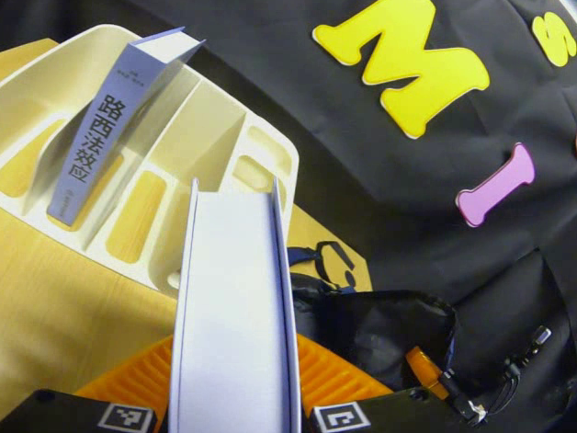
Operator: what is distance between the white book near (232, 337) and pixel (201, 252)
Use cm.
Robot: 4.2
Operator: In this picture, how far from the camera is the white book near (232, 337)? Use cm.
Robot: 9.1
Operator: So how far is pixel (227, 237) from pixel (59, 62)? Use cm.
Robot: 33.2
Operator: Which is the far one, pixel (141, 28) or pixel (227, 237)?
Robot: pixel (141, 28)
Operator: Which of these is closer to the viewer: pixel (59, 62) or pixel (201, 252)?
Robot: pixel (201, 252)
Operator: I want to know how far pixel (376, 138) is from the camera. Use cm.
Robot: 63.0
